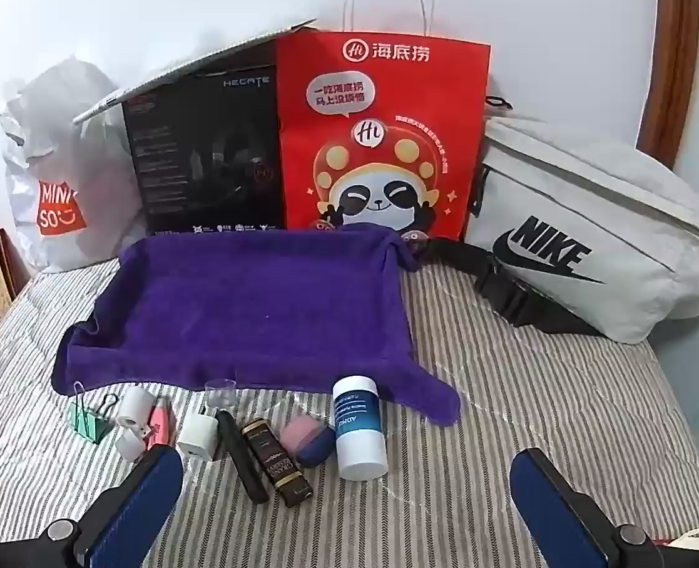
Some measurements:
**Question:** Find the real distance, not the image one, between the spot at pixel (x=618, y=209) and the spot at pixel (x=515, y=320). Give it in cm. A rough figure will do.
**Answer:** It's about 17 cm.

**Question:** Find the real distance, not the image one, between the spot at pixel (x=653, y=401) and the spot at pixel (x=112, y=361). Give it in cm. A rough figure will do.
**Answer:** It's about 56 cm.

**Question:** Find the real distance, not the image one, between the spot at pixel (x=576, y=484) and the spot at pixel (x=110, y=127). Give it in cm. A rough figure will do.
**Answer:** It's about 69 cm.

**Question:** camera to the spot at pixel (x=618, y=209) distance pls
Give it in cm. A rough figure will do.
**Answer:** It's roughly 33 cm from the lens.

**Question:** Depth of the spot at pixel (x=576, y=484) from the viewer? Give it in cm. A rough figure will do.
**Answer:** Somewhere near 25 cm.

**Question:** depth from camera for the spot at pixel (x=515, y=320)
Give it in cm. A rough figure will do.
**Answer:** Roughly 39 cm.

**Question:** How far into the scene is the spot at pixel (x=110, y=127), counting from the camera? Give it in cm. A rough figure will do.
**Answer:** About 44 cm.

**Question:** From this vantage point, how far off is the spot at pixel (x=500, y=206)? Give it in cm. A rough figure will do.
**Answer:** That's 43 cm.

